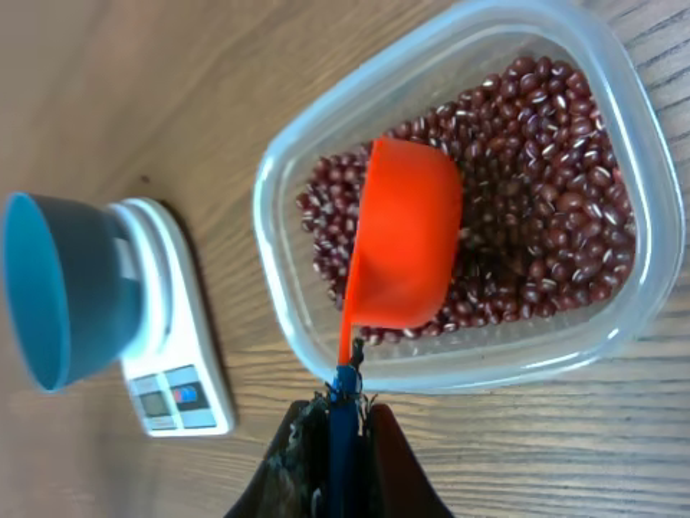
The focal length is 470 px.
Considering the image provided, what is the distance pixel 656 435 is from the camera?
0.181 metres

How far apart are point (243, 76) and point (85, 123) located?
308 mm

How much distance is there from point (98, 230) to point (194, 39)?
0.170 m

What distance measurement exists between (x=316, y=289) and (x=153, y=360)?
0.274 metres

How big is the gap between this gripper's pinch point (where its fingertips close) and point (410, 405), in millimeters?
179

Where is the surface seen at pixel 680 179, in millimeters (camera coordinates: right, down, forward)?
(123, -29, 167)

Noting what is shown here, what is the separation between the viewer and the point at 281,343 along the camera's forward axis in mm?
337

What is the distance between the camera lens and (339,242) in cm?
21.6

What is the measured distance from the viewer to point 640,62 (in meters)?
0.171

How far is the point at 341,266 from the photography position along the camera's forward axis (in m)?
0.218

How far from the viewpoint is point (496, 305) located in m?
0.183

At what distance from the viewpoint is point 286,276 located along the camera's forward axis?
21.8 cm

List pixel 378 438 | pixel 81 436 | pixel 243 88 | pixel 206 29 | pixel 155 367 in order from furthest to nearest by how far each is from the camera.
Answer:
1. pixel 81 436
2. pixel 155 367
3. pixel 206 29
4. pixel 243 88
5. pixel 378 438

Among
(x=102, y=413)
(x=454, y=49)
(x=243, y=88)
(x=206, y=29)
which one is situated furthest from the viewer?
(x=102, y=413)

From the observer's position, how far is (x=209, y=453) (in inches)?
16.74

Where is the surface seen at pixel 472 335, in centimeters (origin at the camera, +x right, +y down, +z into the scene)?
(5.0, 3.0, 18.3)

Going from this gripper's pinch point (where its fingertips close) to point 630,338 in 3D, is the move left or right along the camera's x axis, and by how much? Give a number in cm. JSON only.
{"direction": "right", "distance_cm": 7.5}

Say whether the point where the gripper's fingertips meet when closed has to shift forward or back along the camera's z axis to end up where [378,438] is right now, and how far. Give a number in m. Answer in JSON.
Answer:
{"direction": "back", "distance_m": 0.020}

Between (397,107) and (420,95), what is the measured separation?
1.0 centimetres

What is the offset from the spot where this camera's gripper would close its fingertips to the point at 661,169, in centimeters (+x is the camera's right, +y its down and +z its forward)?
(7.7, -5.7, 1.8)

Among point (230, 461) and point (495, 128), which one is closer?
point (495, 128)

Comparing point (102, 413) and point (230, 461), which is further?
point (102, 413)

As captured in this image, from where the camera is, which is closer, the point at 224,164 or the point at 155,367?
the point at 224,164

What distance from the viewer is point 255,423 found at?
14.62 inches

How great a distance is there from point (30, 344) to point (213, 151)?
10.09 inches

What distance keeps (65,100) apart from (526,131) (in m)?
0.603

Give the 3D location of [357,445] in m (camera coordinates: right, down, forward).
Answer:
(0.002, 0.031, 0.077)
